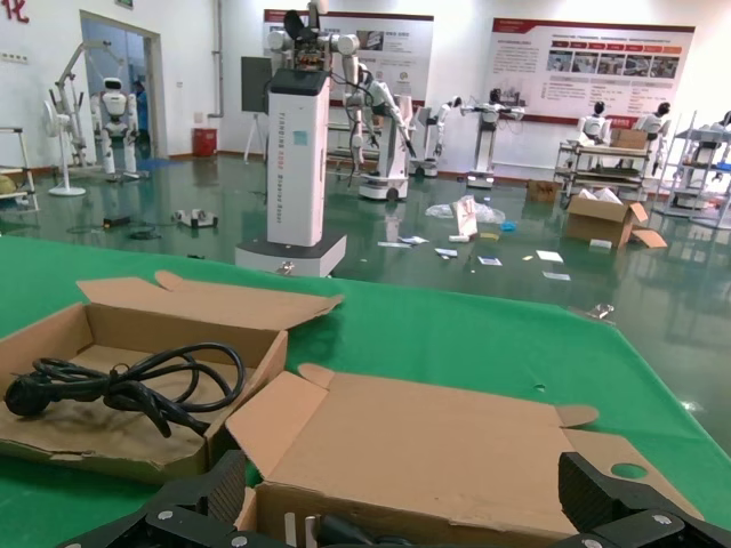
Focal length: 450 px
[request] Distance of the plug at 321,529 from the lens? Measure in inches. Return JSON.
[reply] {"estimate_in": 10.1}
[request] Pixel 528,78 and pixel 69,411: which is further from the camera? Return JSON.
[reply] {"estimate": "pixel 528,78"}
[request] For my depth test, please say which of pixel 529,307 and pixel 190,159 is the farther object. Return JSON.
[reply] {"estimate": "pixel 190,159"}
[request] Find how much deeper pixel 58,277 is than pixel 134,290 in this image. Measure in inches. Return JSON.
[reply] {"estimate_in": 3.9}
